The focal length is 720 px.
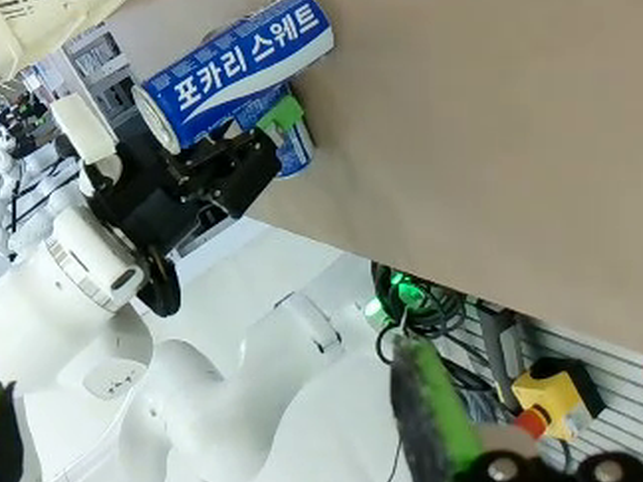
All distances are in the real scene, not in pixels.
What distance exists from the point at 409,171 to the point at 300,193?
0.244 meters

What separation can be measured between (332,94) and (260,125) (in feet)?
0.225

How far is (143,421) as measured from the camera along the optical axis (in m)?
0.845

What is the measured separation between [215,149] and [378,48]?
17.0cm

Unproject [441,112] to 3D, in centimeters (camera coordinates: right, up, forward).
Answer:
(7.4, 7.7, 42.7)

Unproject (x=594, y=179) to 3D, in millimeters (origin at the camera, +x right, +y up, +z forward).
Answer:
(140, 29, 346)

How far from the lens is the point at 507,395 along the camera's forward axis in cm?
85.6

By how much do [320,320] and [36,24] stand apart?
53.3 cm

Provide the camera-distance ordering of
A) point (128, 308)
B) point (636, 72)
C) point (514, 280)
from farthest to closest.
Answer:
point (128, 308)
point (514, 280)
point (636, 72)

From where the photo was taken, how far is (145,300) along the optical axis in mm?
583

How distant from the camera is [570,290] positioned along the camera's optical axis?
0.424 meters

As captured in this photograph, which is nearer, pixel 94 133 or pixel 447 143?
pixel 447 143

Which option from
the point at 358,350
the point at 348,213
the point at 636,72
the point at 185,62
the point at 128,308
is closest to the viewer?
the point at 636,72

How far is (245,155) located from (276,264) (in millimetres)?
1528

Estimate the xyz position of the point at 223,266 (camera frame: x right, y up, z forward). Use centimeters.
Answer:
(-27.5, -7.4, 200.0)

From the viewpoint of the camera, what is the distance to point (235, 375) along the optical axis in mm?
910

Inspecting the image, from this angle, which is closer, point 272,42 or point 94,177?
point 272,42

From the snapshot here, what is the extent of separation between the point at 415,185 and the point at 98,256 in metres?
0.240

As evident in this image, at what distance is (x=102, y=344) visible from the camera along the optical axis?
0.577m

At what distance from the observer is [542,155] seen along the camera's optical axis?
1.217 feet

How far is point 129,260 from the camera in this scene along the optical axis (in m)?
0.535

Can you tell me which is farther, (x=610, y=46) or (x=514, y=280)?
(x=514, y=280)

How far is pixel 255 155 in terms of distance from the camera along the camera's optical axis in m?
0.546
